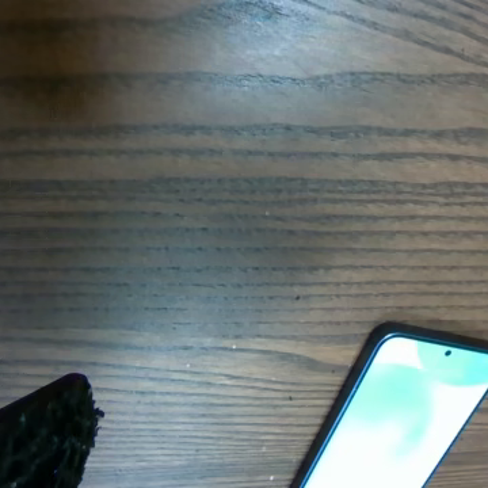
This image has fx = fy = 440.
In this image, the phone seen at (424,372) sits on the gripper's right.
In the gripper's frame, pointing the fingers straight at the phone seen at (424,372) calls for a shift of 5.4 centimeters to the right and 7.0 centimeters down.
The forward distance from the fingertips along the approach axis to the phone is 8.6 centimeters.
